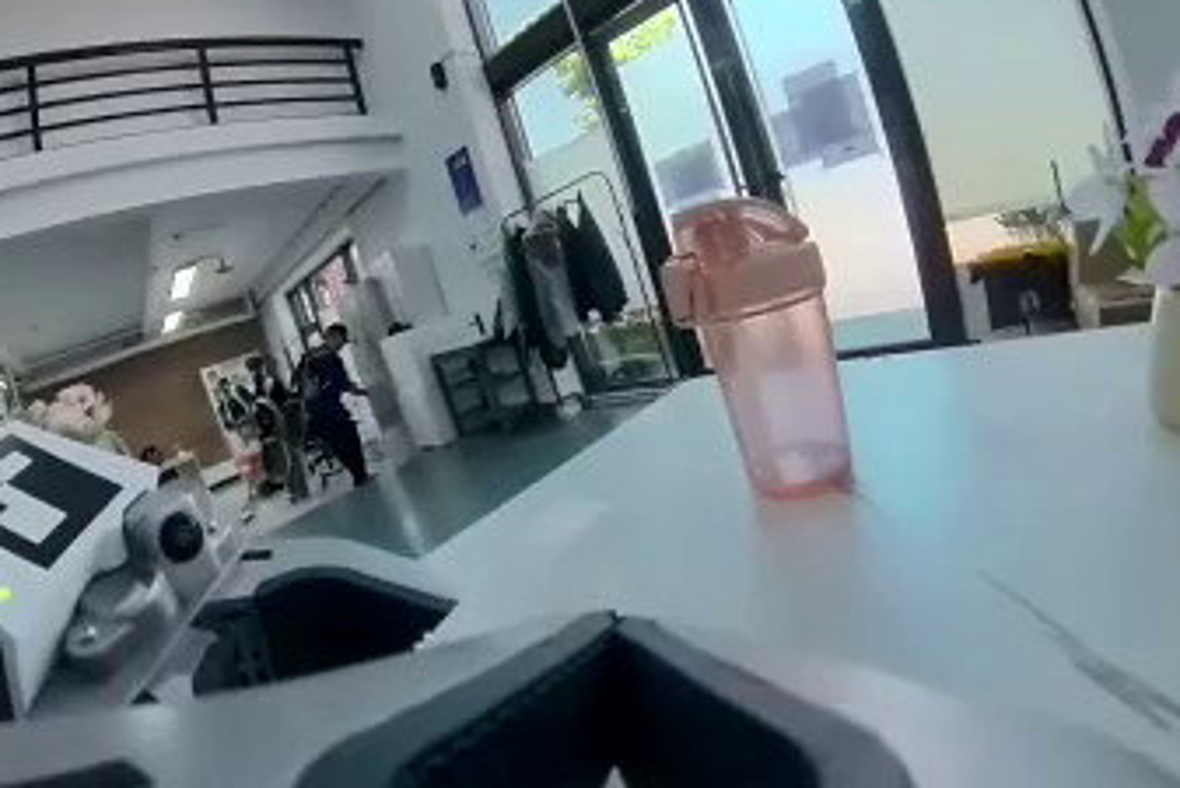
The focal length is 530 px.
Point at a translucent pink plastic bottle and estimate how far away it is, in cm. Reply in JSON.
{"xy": [744, 278], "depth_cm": 27.0}
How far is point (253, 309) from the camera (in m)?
5.126
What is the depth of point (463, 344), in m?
4.098
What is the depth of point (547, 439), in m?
3.357
